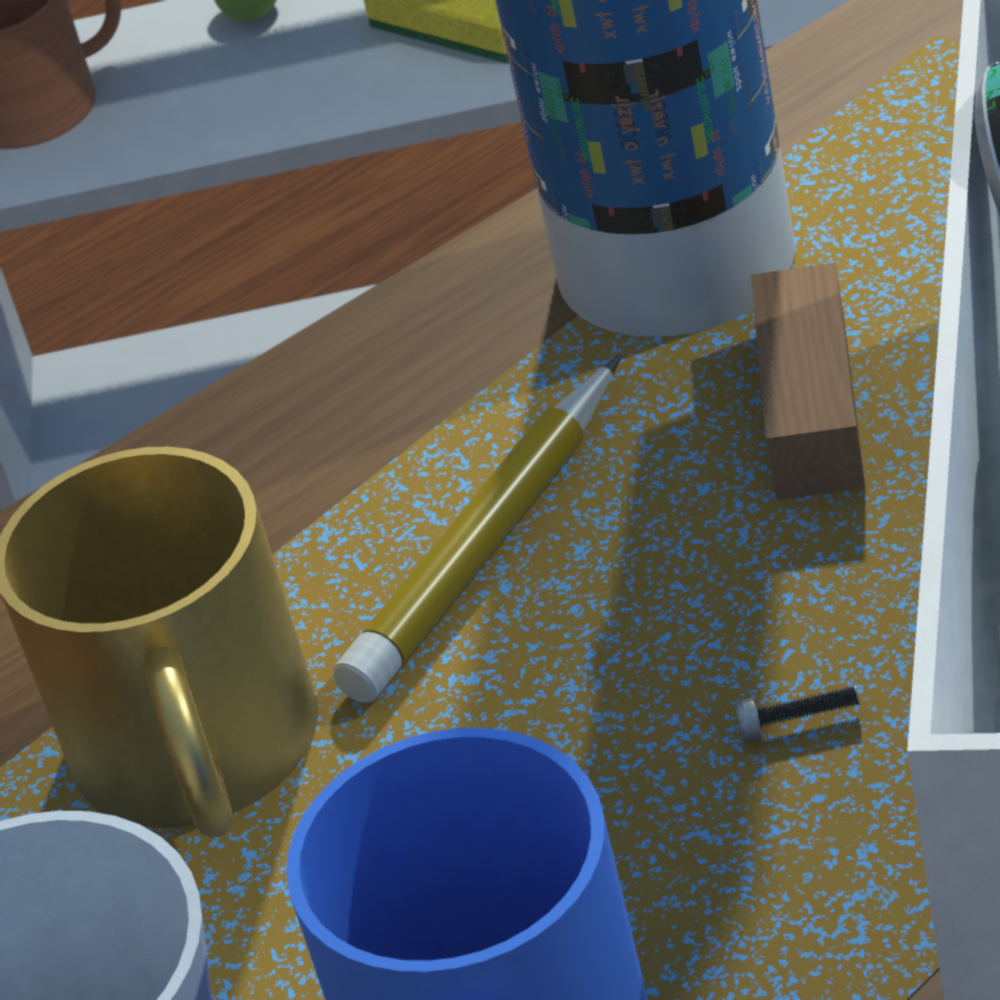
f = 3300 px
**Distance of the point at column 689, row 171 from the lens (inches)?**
38.4 inches

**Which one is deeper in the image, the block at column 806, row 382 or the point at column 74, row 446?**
The point at column 74, row 446

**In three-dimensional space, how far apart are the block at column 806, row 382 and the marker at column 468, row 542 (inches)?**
4.2 inches

